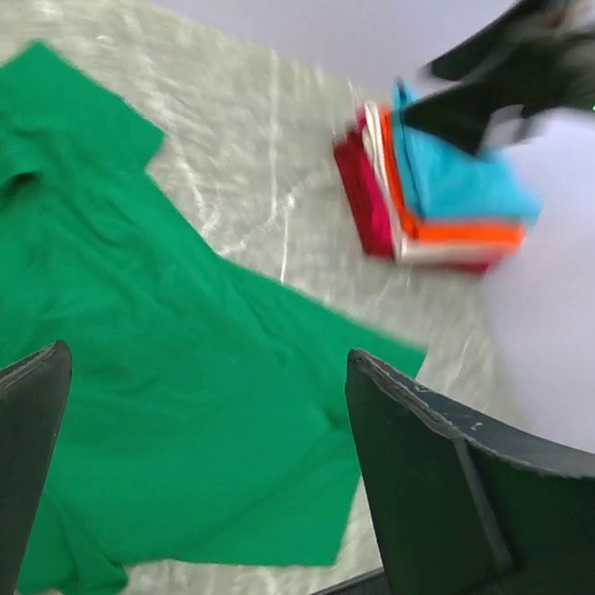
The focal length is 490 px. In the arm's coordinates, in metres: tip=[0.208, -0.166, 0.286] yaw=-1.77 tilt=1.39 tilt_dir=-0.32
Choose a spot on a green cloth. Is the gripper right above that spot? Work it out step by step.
Green cloth: pixel (205, 449)
Where the gripper would land: (23, 463)
Gap right in the image: about 0.151 m
Gap up in the image: about 0.025 m
Image right, in the arm's axes = (cos(yaw), sin(yaw)) = (cos(-1.77), sin(-1.77)) = (-0.198, -0.980)
Image up, in the arm's axes = (-sin(yaw), cos(yaw)) = (0.980, -0.198)
Move = gap right * image right + gap up * image up = 0.151 * (-0.198, -0.980) + 0.025 * (0.980, -0.198) = (-0.005, -0.153) m
New position = tip + move = (0.208, -0.166) + (-0.005, -0.153) = (0.203, -0.319) m
Distance to move = sqrt((-0.005)^2 + (-0.153)^2) = 0.153 m
Lined up (within 0.02 m)? 0.153 >= 0.02, so no
